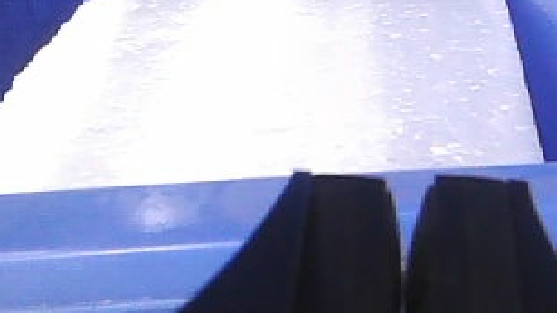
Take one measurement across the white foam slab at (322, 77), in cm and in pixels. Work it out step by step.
Actual span ≈ 24.8 cm
Endpoints: (6, 95), (520, 66)
Span in pixels = √((520 - 6)² + (95 - 66)²) = 515 px
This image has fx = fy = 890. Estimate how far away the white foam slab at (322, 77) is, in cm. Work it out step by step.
Distance from the camera = focal length · actual span / span in pixels = 890 · 24.8 / 515 = 42.9 cm
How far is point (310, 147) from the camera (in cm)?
37.0
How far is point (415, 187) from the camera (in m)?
0.188
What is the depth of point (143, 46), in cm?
47.5
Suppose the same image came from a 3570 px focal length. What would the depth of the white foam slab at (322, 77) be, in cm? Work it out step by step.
Distance from the camera = focal length · actual span / span in pixels = 3570 · 24.8 / 515 = 171.9 cm
